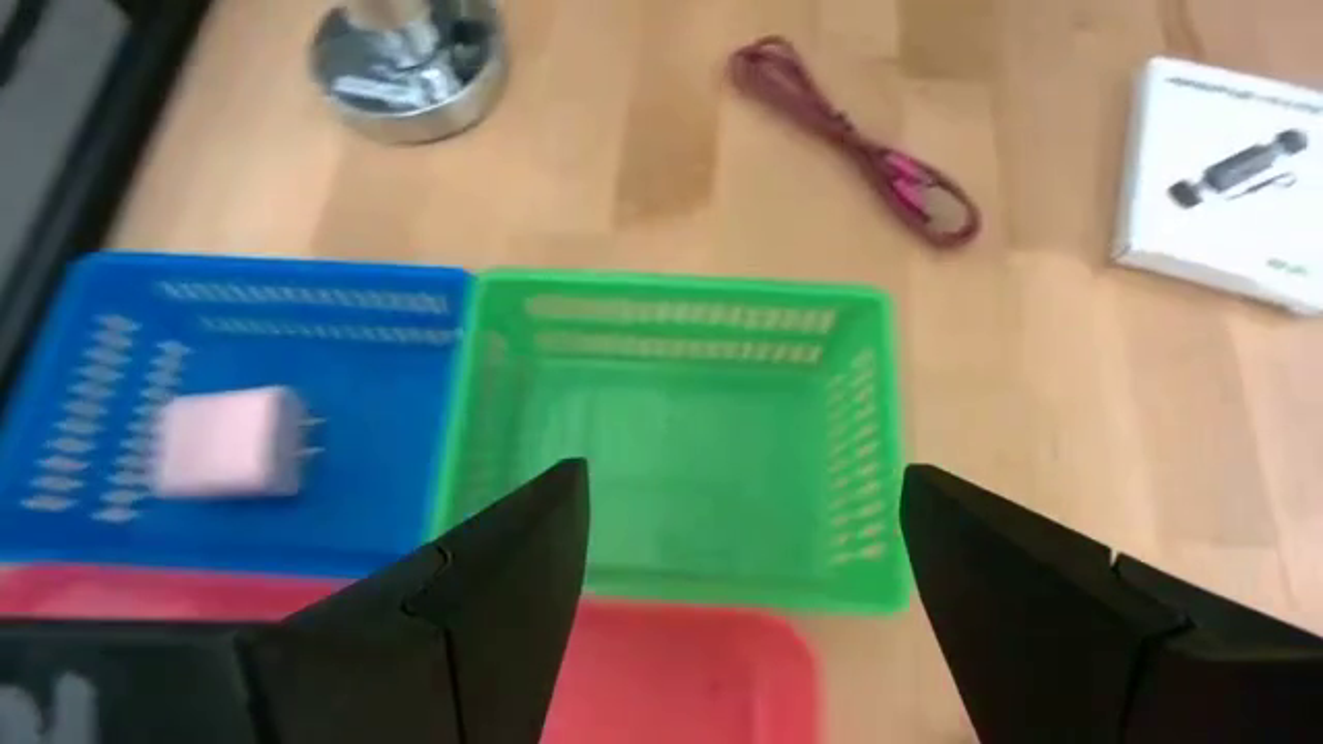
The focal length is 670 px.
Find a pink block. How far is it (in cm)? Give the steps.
Location: (230, 447)
Endpoints: (227, 391), (227, 497)
Apparent size = 497 − 391 = 106 px
Physical size ≈ 4.0 cm
Depth = focal length × physical size / apparent size = 670 × 4.0 / 106 = 25.3 cm
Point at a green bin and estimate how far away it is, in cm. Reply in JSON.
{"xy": [672, 432], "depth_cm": 27.9}
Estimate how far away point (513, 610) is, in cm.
7.3
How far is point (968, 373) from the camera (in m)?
0.29
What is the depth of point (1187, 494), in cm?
27.3
